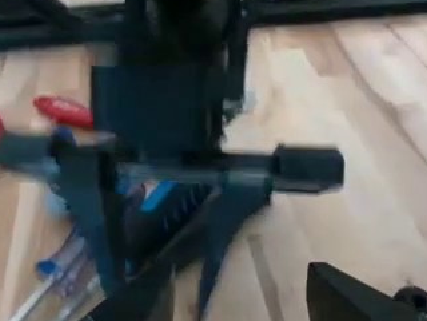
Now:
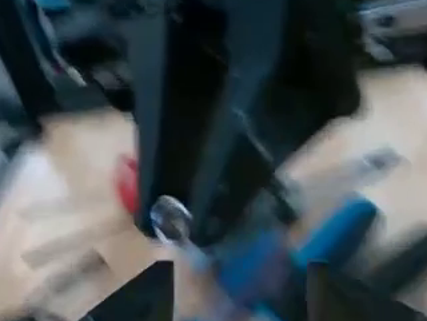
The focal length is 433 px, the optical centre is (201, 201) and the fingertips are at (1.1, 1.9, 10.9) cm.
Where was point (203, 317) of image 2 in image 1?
[55, 256]
